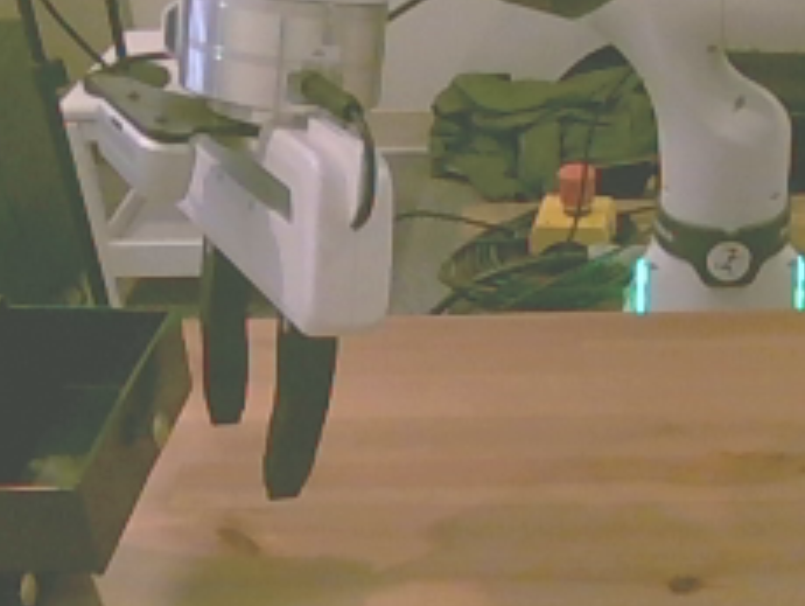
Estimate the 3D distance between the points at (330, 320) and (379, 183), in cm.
5.7
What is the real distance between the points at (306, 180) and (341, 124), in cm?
2.7
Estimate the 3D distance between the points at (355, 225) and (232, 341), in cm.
17.0
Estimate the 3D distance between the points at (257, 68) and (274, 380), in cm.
13.4
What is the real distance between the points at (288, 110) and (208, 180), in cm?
9.7
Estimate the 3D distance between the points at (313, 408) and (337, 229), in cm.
10.4
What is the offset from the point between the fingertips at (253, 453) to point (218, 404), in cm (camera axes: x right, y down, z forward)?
-2.3, -2.4, 2.5
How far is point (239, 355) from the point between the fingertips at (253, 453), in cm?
5.4
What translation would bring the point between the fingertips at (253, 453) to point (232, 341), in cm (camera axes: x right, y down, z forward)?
-1.3, -5.5, 1.4
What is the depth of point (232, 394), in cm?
69.1
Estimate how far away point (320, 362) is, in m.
0.59
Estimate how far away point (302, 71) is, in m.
0.56
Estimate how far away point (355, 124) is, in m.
0.53
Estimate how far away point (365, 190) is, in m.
0.53
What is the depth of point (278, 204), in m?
0.57
